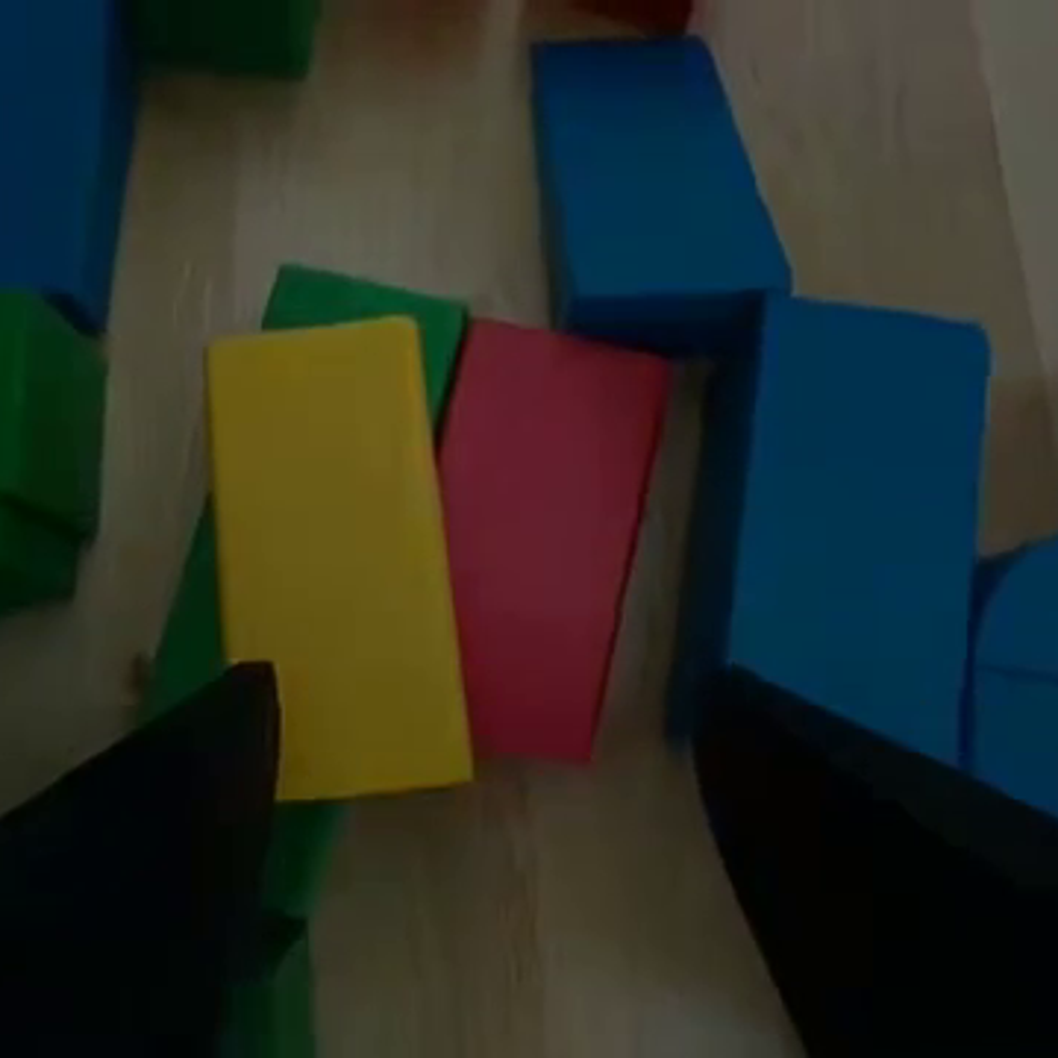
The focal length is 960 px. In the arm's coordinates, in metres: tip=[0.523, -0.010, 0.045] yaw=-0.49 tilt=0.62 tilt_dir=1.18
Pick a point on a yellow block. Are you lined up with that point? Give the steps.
Yellow block: pixel (339, 553)
Where the gripper would land if lowered straight down: (495, 717)
Gap right in the image ≈ -0.019 m
Gap up in the image ≈ 0.019 m
Image right, in the arm's axes = (cos(yaw), sin(yaw)) = (cos(-0.49), sin(-0.49)) = (0.882, -0.471)
Image up, in the arm's axes = (-sin(yaw), cos(yaw)) = (0.471, 0.882)
Move = gap right · image right + gap up · image up = -0.019 · (0.882, -0.471) + 0.019 · (0.471, 0.882) = (-0.008, 0.026) m
Target = tip + move = (0.523, -0.010) + (-0.008, 0.026) = (0.515, 0.016) m
Distance to move = √((-0.008)² + 0.026²) = 0.027 m
Lined up (within 0.02 m)? 0.027 ≥ 0.02, so no
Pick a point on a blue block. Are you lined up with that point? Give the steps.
Blue block: pixel (844, 515)
Where the gripper would land if lowered straight down: (495, 717)
Gap right in the image ≈ 0.044 m
Gap up in the image ≈ 0.024 m
Image right, in the arm's axes = (cos(yaw), sin(yaw)) = (cos(-0.49), sin(-0.49)) = (0.882, -0.471)
Image up, in the arm's axes = (-sin(yaw), cos(yaw)) = (0.471, 0.882)
Move = gap right · image right + gap up · image up = 0.044 · (0.882, -0.471) + 0.024 · (0.471, 0.882) = (0.050, 0.000) m
Target = tip + move = (0.523, -0.010) + (0.050, 0.000) = (0.573, -0.010) m
Distance to move = √(0.050² + 0.000²) = 0.050 m
Lined up (within 0.02 m)? 0.050 ≥ 0.02, so no
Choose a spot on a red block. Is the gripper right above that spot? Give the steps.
Red block: pixel (548, 530)
Where the gripper would land if lowered straight down: (495, 717)
Gap right in the image ≈ 0.008 m
Gap up in the image ≈ 0.026 m
Image right, in the arm's axes = (cos(yaw), sin(yaw)) = (cos(-0.49), sin(-0.49)) = (0.882, -0.471)
Image up, in the arm's axes = (-sin(yaw), cos(yaw)) = (0.471, 0.882)
Move = gap right · image right + gap up · image up = 0.008 · (0.882, -0.471) + 0.026 · (0.471, 0.882) = (0.019, 0.019) m
Target = tip + move = (0.523, -0.010) + (0.019, 0.019) = (0.542, 0.009) m
Distance to move = √(0.019² + 0.019²) = 0.027 m
Lined up (within 0.02 m)? 0.027 ≥ 0.02, so no
